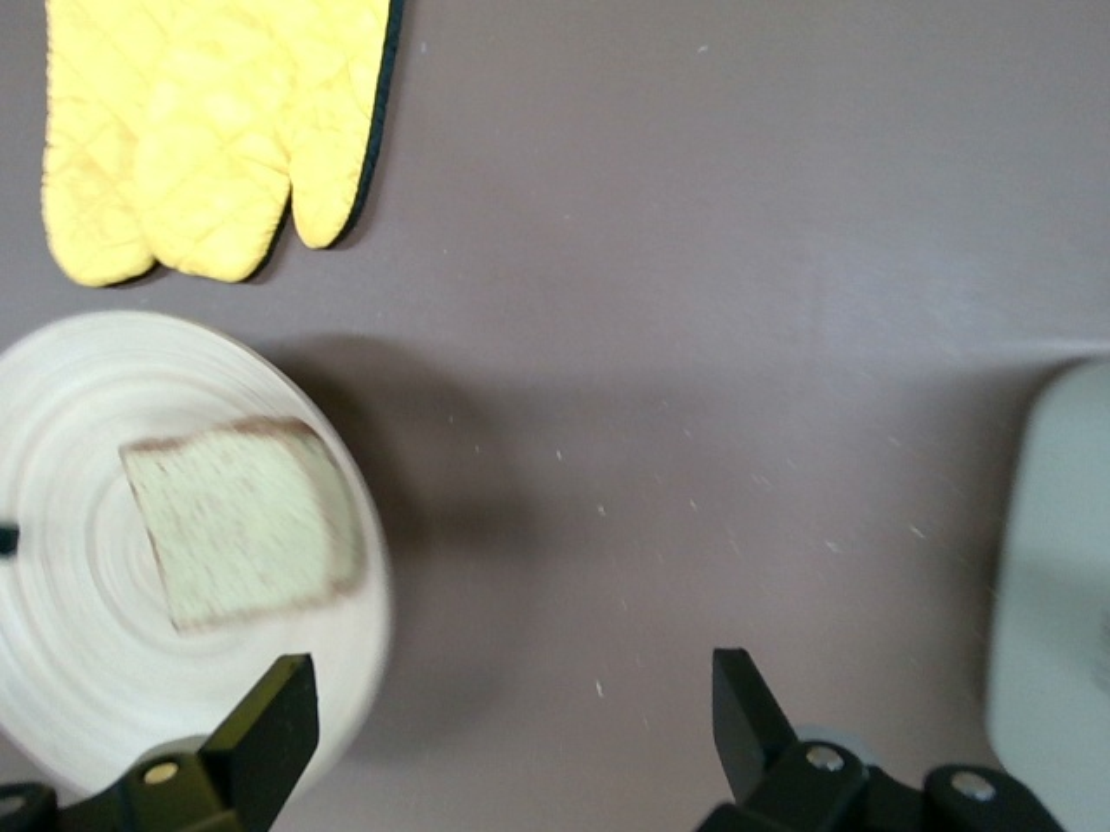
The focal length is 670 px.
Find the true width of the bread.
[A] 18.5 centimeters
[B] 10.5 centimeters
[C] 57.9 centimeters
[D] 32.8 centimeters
B
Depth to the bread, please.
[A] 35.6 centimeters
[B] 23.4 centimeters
A
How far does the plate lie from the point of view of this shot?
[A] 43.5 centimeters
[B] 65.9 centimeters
A
